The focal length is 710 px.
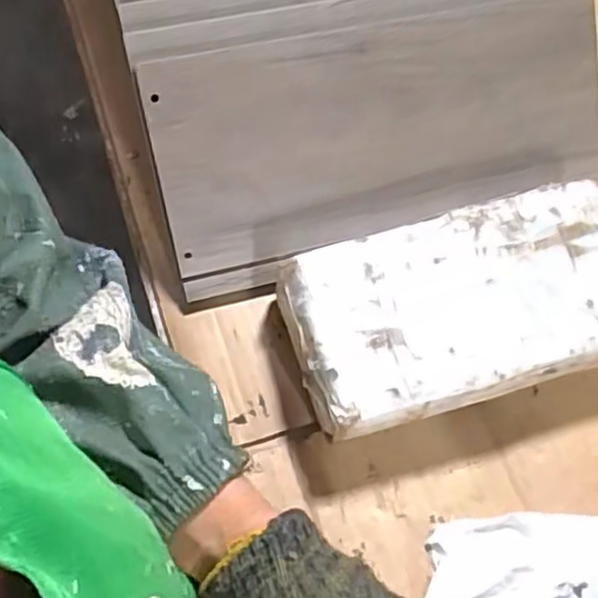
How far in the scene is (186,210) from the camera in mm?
436

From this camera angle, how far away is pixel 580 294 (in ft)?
1.354

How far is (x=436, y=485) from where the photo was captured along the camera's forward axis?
42.6cm

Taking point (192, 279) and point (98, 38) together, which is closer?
point (192, 279)

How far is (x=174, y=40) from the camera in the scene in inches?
16.30

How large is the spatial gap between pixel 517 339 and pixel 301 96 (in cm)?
18.9

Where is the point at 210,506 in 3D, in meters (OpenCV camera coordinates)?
(-0.038, 0.091, 0.312)

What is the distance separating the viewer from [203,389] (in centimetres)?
33.1

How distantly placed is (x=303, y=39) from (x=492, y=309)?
0.633 feet

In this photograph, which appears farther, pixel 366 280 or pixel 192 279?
pixel 192 279

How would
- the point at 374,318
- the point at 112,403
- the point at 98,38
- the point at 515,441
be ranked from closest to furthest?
the point at 112,403 < the point at 374,318 < the point at 515,441 < the point at 98,38

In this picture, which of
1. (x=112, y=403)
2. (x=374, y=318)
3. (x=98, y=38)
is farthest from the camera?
(x=98, y=38)

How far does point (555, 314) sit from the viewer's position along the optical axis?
0.408 m

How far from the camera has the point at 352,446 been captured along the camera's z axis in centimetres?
42.8

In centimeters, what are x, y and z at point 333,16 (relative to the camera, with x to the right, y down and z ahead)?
(2.1, -17.1, 42.7)

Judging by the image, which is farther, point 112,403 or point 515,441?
point 515,441

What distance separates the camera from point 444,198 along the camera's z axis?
464 mm

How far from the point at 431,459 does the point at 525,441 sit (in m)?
0.061

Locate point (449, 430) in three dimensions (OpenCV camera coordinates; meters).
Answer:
(0.092, 0.080, 0.439)

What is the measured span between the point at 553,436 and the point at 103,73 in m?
0.397

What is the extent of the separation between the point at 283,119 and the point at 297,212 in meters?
0.059

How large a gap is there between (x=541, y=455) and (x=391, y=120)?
22.5 centimetres

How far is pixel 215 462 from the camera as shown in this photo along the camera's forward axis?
315mm
